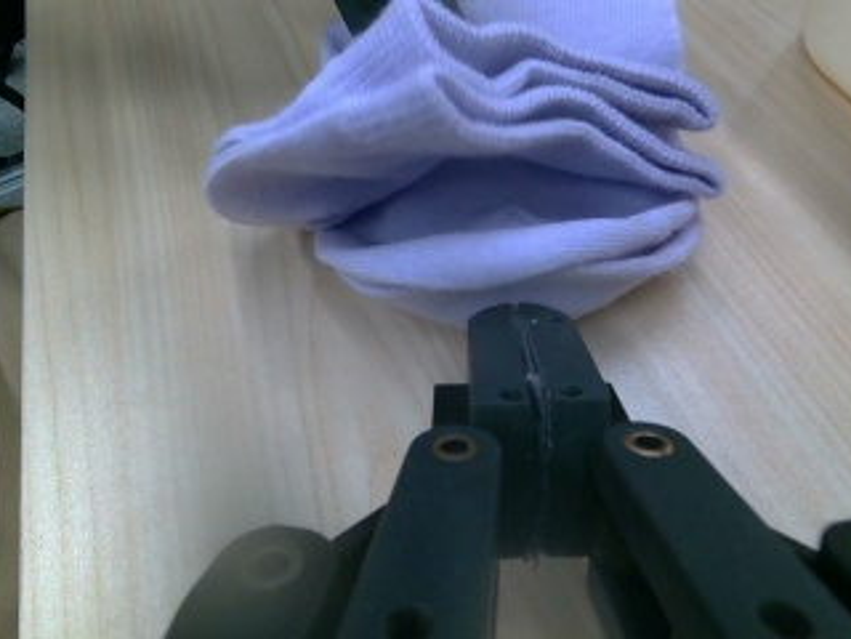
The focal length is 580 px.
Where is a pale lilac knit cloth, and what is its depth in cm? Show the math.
Pixel: (490, 179)
Opposite edges: (211, 162), (706, 162)
Size in the image = 706 - 211 = 495 px
Physical size ≈ 8.4 cm
Distance from the camera = focal length * physical size / size in the image = 580 * 8.4 / 495 = 9.8 cm
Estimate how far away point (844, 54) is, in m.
0.132
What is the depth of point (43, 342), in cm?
13.4
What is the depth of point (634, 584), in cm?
6.0
